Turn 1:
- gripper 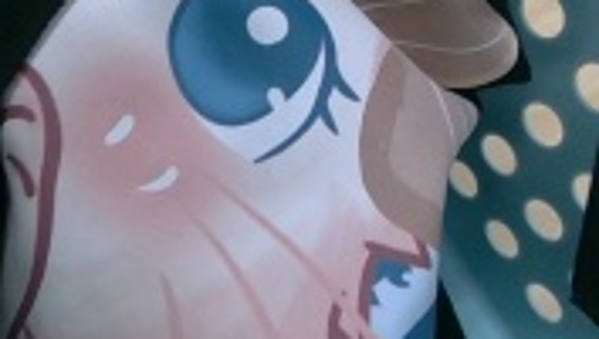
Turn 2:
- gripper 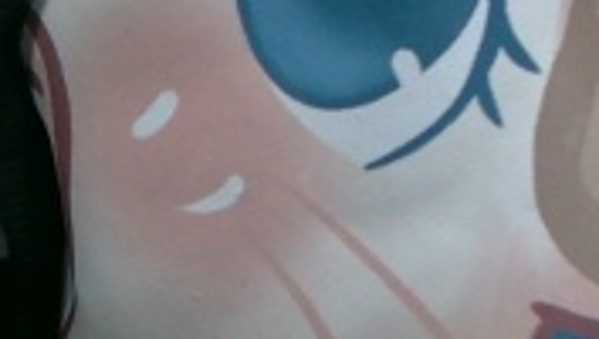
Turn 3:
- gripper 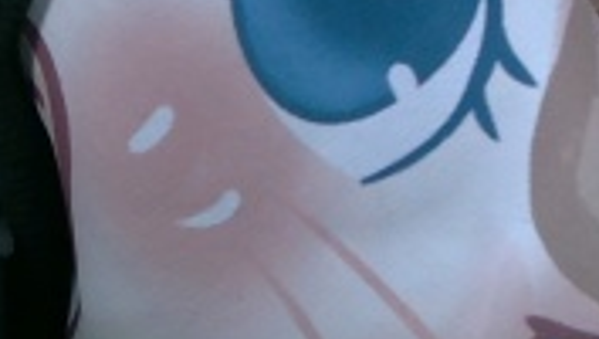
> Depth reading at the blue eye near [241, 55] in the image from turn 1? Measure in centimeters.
9.4 cm
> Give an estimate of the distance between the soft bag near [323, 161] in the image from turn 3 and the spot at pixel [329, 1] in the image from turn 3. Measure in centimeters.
1.2 cm
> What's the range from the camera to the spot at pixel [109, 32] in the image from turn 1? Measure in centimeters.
9.3 cm
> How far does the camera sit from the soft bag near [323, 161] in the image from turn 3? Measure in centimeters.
5.8 cm
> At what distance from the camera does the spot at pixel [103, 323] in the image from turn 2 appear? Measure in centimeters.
6.2 cm
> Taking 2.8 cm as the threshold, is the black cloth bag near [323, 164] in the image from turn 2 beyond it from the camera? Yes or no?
Yes
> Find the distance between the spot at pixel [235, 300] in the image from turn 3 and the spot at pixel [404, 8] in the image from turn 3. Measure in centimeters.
2.6 cm
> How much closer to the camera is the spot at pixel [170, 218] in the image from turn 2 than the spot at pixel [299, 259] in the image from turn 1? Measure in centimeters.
3.1 cm
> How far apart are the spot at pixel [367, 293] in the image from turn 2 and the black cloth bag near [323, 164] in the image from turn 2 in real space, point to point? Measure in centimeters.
1.1 cm
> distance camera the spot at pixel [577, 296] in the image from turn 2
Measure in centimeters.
6.5 cm
